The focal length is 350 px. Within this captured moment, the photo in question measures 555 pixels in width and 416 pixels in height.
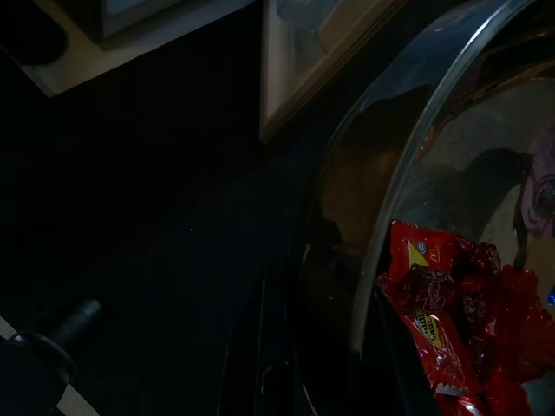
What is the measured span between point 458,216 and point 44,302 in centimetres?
62.4

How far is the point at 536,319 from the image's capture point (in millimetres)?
139

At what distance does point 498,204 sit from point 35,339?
38.0 centimetres

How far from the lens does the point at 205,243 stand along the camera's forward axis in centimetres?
68.1

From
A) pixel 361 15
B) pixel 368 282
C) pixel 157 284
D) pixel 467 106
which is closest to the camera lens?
pixel 368 282

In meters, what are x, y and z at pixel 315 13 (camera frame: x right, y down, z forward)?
(0.051, -0.249, 0.448)

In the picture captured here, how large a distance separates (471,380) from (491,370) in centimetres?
1.4

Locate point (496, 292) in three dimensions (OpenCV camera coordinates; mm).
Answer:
(94, 37, 148)

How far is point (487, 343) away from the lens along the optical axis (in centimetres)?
14.2

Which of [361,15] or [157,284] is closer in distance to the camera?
[361,15]

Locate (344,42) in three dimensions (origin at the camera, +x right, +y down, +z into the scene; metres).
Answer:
(0.085, -0.203, 0.429)

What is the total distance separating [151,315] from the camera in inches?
24.31

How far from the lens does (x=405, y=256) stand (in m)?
0.145

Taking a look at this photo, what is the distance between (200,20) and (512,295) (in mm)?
844

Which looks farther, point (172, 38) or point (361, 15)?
point (172, 38)

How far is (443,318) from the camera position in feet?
0.467

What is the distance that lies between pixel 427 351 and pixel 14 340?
1.090ft

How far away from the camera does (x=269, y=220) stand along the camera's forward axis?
75.1cm

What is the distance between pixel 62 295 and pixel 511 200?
0.635 metres

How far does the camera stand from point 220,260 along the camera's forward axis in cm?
68.6

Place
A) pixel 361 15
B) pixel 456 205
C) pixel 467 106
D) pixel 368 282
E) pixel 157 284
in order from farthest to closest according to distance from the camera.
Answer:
pixel 157 284
pixel 361 15
pixel 456 205
pixel 467 106
pixel 368 282

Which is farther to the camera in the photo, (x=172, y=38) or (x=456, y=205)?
(x=172, y=38)

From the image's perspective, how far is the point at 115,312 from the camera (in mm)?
598
